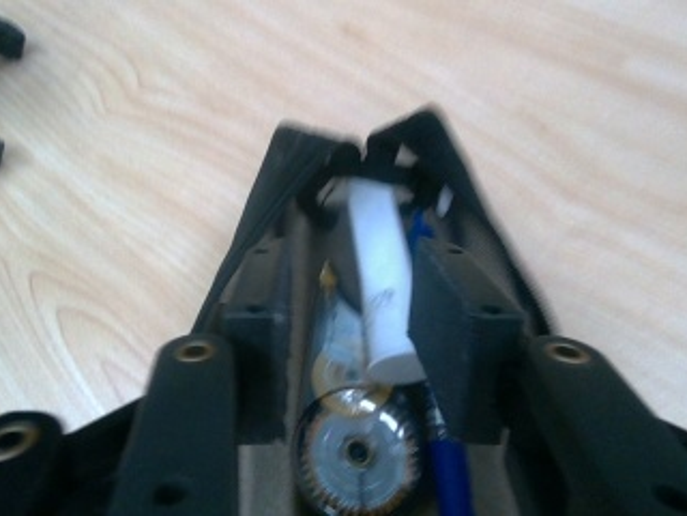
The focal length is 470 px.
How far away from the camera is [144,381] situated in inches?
7.69

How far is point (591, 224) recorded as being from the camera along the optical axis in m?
0.213

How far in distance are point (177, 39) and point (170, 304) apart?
0.599ft

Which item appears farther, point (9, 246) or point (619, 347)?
point (9, 246)

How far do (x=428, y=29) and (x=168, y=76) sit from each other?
157 mm

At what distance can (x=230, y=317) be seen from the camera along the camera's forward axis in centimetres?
7.6

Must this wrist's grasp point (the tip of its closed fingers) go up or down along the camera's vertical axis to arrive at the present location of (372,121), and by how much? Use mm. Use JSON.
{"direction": "up", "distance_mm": 80}

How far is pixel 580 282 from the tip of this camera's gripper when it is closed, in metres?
0.133

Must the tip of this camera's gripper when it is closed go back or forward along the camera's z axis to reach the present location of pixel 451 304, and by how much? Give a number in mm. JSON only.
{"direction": "back", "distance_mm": 28}

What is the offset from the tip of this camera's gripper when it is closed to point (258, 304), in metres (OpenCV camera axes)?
(-0.014, -0.001, -0.034)

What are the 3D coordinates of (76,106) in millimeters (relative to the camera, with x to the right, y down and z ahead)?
(-164, -93, 272)

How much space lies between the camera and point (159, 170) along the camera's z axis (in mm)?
245

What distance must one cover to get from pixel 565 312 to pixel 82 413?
207 millimetres

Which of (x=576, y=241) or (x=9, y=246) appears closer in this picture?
(x=576, y=241)

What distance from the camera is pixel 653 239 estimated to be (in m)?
0.208

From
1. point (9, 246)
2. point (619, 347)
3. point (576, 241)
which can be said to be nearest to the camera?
point (619, 347)

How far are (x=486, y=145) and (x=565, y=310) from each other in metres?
0.089

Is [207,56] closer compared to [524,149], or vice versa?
[524,149]

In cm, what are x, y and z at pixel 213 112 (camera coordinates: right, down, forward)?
(-7.4, -8.3, 26.0)

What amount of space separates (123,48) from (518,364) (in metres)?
0.315

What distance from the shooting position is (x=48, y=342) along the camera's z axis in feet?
0.675

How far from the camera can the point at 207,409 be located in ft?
0.193

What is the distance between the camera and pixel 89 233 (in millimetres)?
231

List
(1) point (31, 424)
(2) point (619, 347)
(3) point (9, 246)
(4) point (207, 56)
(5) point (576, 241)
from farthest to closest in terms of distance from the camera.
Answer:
1. (4) point (207, 56)
2. (3) point (9, 246)
3. (5) point (576, 241)
4. (2) point (619, 347)
5. (1) point (31, 424)

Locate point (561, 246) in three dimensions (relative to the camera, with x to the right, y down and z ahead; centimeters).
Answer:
(9.4, -0.5, 21.0)

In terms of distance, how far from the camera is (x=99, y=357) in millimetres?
201

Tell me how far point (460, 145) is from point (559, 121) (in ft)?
0.163
